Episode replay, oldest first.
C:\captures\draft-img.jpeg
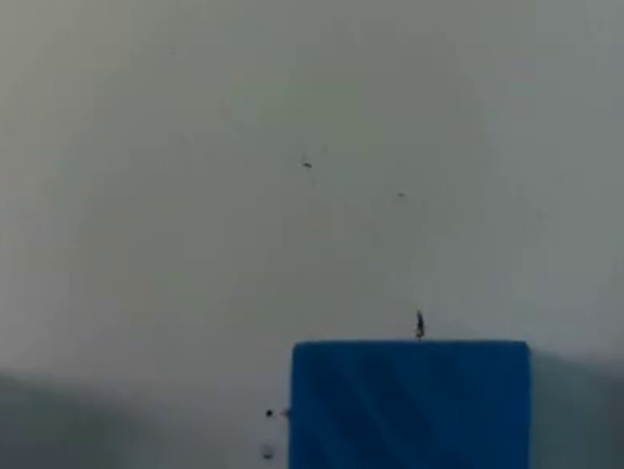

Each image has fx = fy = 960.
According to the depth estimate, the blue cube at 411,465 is twenty centimetres from the camera.
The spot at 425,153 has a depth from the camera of twenty-seven centimetres.
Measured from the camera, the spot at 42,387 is twenty-six centimetres away.
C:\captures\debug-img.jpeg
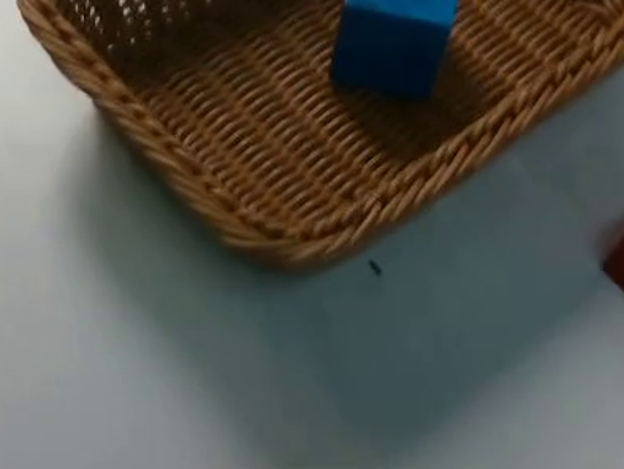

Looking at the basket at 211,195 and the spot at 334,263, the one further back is the spot at 334,263.
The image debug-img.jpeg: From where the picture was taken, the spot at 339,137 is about forty-seven centimetres away.
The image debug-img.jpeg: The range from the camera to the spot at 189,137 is forty-six centimetres.
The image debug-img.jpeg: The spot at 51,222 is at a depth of forty-four centimetres.
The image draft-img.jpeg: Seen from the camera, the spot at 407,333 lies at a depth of twenty-six centimetres.
